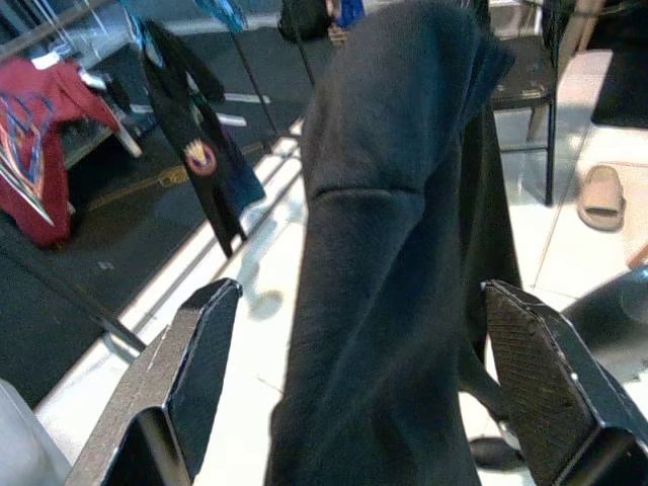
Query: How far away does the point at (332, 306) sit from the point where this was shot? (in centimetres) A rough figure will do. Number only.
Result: 9
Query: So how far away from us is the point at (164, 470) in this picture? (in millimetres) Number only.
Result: 72
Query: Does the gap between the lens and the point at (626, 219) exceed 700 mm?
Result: Yes.
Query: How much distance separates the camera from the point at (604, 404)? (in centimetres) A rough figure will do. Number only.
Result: 7
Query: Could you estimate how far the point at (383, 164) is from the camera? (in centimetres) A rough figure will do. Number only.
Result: 10
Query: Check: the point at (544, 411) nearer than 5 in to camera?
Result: Yes.
